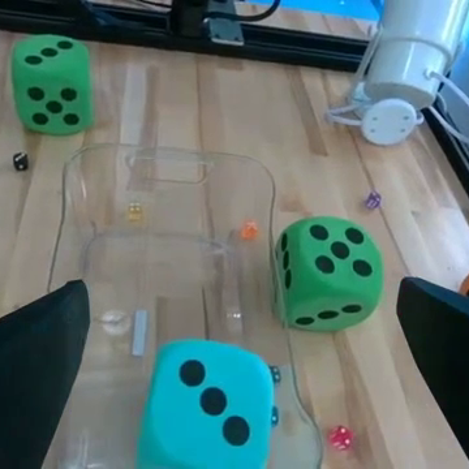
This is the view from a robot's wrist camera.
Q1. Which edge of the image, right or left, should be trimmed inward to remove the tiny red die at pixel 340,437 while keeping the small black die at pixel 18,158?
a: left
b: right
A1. b: right

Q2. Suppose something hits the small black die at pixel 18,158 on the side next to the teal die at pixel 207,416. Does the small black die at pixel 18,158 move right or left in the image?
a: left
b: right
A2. a: left

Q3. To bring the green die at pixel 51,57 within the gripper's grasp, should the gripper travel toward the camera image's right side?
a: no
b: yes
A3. a: no

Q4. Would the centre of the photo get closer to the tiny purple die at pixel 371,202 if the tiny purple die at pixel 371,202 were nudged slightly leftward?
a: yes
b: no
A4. a: yes

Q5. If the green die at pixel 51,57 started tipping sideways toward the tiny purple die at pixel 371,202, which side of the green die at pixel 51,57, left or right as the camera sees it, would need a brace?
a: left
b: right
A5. b: right

